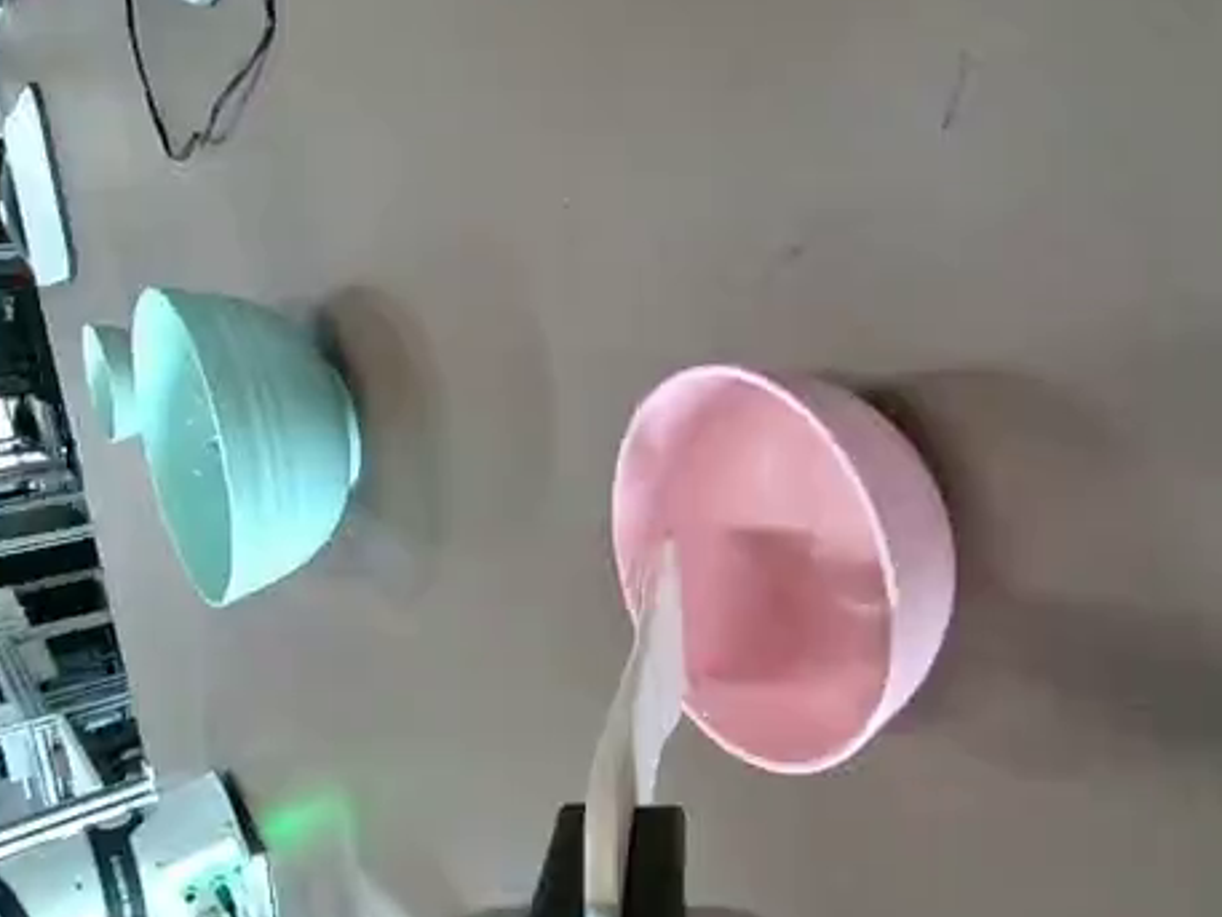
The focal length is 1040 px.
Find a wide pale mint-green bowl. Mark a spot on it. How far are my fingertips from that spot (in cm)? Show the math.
Where the fingertips would meet: at (628, 848), depth ≈ 15.6 cm
Wide pale mint-green bowl: at (250, 434), depth ≈ 56.5 cm
Ahead = object depth - fingertip depth = 56.5 - 15.6 = 40.9 cm
Right of the fingertips ≈ -23.0 cm
Down from the fingertips ≈ -8.3 cm
Distance = sqrt(ahead^2 + right^2 + down^2) = sqrt(40.9^2 + (-23.0)^2 + (-8.3)^2) = 47.7 cm
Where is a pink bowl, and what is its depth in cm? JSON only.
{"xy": [803, 519], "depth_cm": 33.7}
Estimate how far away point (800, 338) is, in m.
0.340
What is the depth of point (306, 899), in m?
1.024
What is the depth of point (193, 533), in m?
0.694
